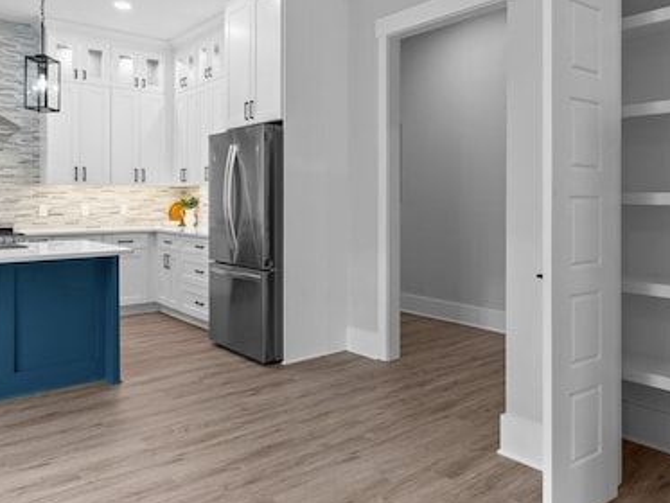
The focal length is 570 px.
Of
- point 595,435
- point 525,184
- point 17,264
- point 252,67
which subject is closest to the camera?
point 595,435

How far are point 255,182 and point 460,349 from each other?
7.07 feet

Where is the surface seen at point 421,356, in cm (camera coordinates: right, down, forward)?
(69, 82, 457)

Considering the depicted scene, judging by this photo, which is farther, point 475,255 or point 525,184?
point 475,255

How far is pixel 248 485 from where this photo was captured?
8.53ft

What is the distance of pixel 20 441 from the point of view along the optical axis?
3.15 m

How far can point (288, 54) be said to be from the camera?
4.25m

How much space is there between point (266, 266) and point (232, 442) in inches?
61.9

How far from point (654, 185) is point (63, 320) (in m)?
3.66

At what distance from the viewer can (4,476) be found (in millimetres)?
2750

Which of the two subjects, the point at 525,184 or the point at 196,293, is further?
the point at 196,293

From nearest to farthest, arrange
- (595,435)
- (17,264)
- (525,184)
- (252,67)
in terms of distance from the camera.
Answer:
(595,435) → (525,184) → (17,264) → (252,67)

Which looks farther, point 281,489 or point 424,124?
point 424,124

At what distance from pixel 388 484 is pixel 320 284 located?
2203mm

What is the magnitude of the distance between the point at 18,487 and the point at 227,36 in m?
3.62

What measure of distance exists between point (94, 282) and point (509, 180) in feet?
9.37

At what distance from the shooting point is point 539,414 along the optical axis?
2725 millimetres

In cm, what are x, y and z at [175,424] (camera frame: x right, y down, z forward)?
(-87, 94, 332)

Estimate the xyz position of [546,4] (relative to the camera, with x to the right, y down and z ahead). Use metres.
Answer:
(0.75, -0.88, 1.92)

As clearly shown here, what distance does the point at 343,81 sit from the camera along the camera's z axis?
4.59m

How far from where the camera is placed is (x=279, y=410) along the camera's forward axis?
349 centimetres

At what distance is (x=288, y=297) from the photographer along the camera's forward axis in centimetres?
443

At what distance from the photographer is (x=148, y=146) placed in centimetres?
660
